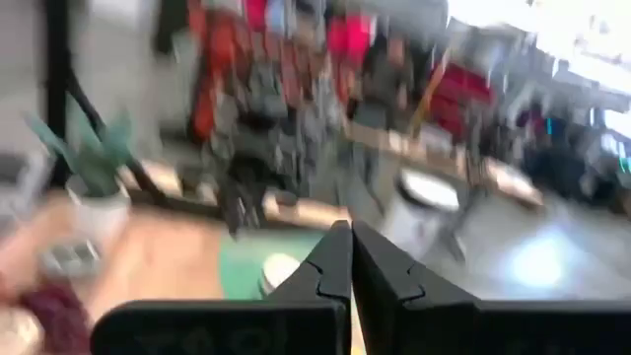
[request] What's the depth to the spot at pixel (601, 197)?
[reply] Looks like 3.9 meters.
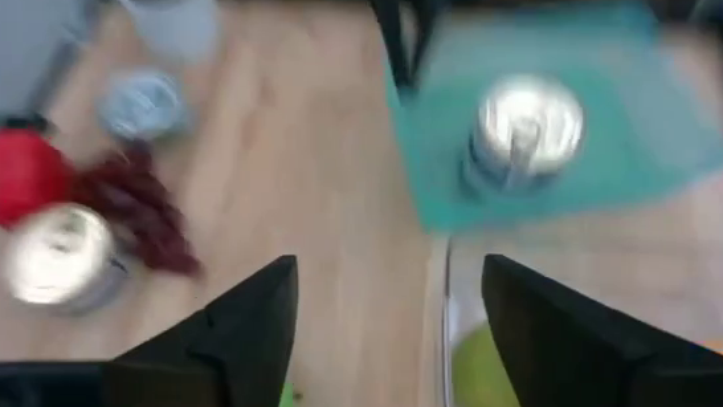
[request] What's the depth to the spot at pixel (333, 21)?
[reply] Looks like 0.5 meters.
